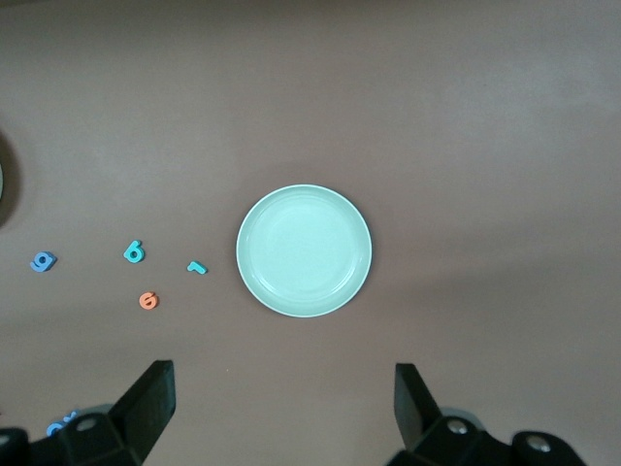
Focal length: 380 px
[INFO] the surface at [593, 137] z distance from camera: 22 inches
[INFO] 3D dist the surface at [476, 107] to the surface at [343, 359]: 17 inches
[INFO] the surface at [456, 284] distance from viewpoint: 23 inches
[INFO] the surface at [318, 156] depth (from camera): 22 inches
[INFO] estimated depth of the surface at [476, 107]: 22 inches
[INFO] shallower of the surface at [301, 214] and the surface at [126, 403]: the surface at [126, 403]
[INFO] d(the surface at [456, 284], the surface at [593, 137]): 12 inches
